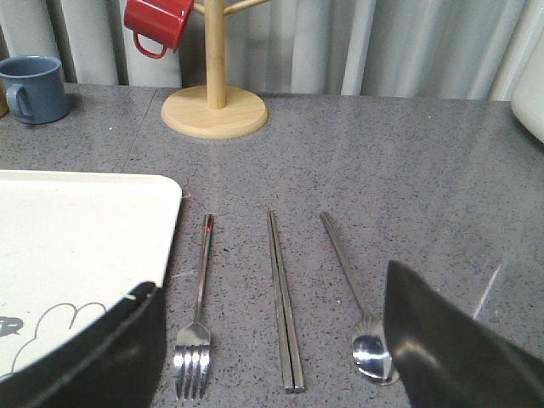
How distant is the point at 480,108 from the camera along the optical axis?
667 mm

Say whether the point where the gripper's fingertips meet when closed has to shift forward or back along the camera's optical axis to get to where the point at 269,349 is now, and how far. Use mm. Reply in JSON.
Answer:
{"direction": "forward", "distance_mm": 192}

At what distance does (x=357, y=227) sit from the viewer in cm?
42.2

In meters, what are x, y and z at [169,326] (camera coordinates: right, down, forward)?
(-0.076, 0.101, 0.319)

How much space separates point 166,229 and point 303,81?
377mm

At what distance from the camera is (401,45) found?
66.0 cm

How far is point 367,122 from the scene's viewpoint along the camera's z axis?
606mm

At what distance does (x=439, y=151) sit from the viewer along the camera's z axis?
1.809 feet

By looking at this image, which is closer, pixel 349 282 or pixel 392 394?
pixel 392 394

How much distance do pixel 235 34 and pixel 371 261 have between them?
42.3 cm

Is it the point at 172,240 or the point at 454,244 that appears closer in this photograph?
the point at 172,240

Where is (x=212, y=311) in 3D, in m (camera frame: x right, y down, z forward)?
(-0.045, 0.093, 0.332)

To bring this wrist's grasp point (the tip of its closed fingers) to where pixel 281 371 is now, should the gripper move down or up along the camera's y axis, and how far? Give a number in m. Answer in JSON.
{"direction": "down", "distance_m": 0.092}

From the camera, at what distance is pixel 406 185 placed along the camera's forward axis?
48.5cm

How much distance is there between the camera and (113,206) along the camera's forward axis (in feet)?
1.382

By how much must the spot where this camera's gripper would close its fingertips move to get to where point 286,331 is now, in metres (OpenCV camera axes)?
(0.010, 0.072, 0.204)

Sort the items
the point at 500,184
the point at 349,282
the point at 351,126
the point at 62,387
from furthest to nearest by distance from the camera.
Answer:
the point at 351,126, the point at 500,184, the point at 349,282, the point at 62,387

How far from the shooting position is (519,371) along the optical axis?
0.226ft

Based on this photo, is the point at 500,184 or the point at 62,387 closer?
the point at 62,387

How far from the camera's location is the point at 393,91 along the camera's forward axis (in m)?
0.704

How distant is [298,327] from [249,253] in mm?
87

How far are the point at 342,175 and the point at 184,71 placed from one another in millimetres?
332

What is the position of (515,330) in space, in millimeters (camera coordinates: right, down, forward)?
(195, 108, 335)

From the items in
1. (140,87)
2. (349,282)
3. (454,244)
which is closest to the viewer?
(349,282)

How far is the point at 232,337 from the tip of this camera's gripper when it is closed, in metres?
0.214

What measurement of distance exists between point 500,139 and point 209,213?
0.425m

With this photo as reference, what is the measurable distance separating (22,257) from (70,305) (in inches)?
2.93
